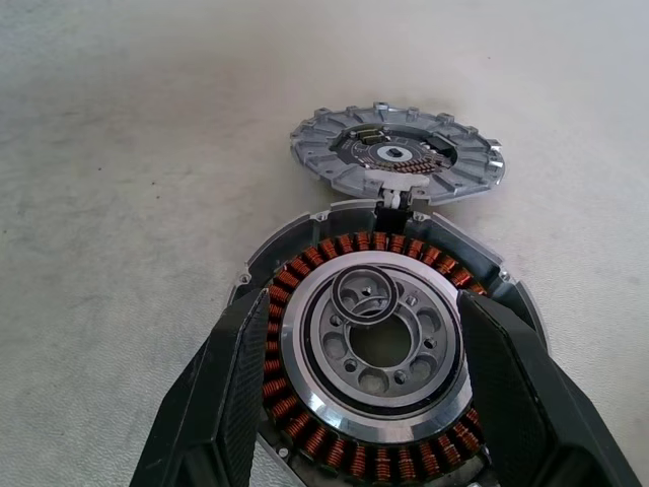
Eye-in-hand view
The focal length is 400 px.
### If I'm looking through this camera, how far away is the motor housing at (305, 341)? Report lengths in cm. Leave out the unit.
11.4

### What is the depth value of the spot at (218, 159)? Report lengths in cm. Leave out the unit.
18.6

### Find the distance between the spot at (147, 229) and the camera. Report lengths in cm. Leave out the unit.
16.0

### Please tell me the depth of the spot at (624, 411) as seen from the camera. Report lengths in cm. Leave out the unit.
12.7

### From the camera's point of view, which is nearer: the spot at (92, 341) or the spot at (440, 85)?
spot at (92, 341)

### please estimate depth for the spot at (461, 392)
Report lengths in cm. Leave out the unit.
10.7

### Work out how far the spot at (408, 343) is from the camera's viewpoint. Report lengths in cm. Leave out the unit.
11.7

